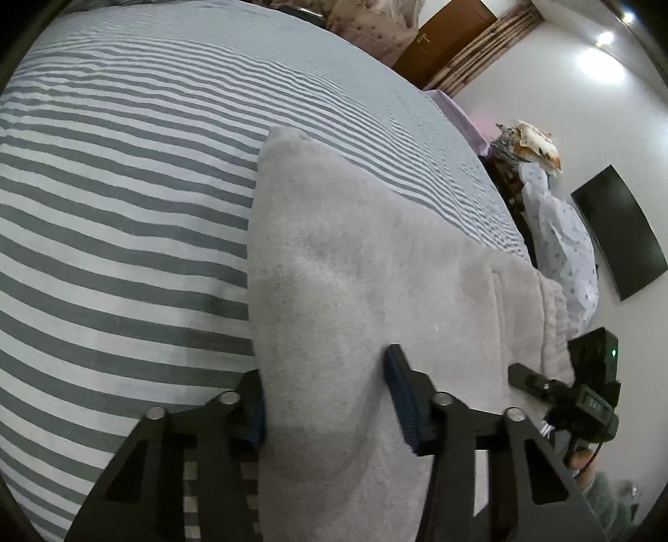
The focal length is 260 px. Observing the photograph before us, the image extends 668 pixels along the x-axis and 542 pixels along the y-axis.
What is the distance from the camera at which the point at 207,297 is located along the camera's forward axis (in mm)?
109

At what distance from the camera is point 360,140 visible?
0.869 feet

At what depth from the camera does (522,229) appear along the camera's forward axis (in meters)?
1.381

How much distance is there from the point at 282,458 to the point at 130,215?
0.133 metres

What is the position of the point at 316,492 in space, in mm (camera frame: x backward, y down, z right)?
(-78, 87, -7)

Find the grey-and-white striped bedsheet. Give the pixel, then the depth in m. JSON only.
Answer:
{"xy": [125, 217], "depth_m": 0.096}

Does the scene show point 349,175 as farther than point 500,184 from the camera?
No

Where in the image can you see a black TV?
(618, 234)

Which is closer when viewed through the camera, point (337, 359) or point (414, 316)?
point (337, 359)

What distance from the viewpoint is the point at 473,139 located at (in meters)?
1.696

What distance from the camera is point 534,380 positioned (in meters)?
0.153

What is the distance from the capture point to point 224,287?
0.116 metres

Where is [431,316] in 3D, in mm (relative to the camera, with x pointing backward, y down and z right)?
(-149, 22, 60)

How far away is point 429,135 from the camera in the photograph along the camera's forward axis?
19.53 inches

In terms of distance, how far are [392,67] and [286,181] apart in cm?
362.0

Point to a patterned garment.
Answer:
[560, 246]

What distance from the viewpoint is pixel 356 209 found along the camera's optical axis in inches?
5.46

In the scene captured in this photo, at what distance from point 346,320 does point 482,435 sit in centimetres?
7.1

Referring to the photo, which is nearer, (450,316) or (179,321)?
(179,321)

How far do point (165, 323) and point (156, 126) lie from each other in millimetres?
140
